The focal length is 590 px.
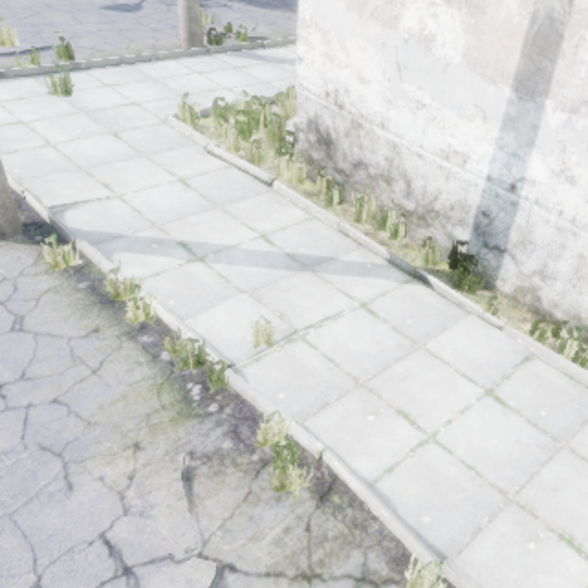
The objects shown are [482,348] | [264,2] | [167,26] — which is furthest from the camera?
[264,2]

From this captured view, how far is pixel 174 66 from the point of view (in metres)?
14.2

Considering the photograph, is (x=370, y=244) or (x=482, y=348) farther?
(x=370, y=244)

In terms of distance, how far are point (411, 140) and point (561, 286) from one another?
2835mm

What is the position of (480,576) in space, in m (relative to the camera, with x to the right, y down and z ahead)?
(1.53, 2.34, 4.41)

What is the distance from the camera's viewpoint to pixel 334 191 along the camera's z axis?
9.36m

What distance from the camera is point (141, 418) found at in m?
5.84

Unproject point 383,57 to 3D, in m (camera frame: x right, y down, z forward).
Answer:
(1.23, -3.01, 8.00)

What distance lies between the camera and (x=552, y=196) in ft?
21.8

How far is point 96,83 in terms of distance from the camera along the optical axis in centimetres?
1296

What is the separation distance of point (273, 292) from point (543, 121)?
371 cm

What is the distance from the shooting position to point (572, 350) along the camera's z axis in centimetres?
646

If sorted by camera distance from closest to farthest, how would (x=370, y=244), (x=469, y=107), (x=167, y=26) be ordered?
(x=469, y=107) < (x=370, y=244) < (x=167, y=26)

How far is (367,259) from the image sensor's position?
27.2 feet

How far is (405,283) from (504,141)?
7.03 feet

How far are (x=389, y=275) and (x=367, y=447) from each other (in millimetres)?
3048

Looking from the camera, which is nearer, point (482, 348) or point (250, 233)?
point (482, 348)

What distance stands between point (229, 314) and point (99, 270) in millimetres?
1808

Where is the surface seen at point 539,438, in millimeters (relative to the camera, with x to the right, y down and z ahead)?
(2546, 1498, 5621)

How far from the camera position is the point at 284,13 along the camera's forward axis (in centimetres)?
1882

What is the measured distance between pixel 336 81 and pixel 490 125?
2.67 m

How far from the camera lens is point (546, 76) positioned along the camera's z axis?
6.27 metres

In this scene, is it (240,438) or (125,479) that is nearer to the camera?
(125,479)
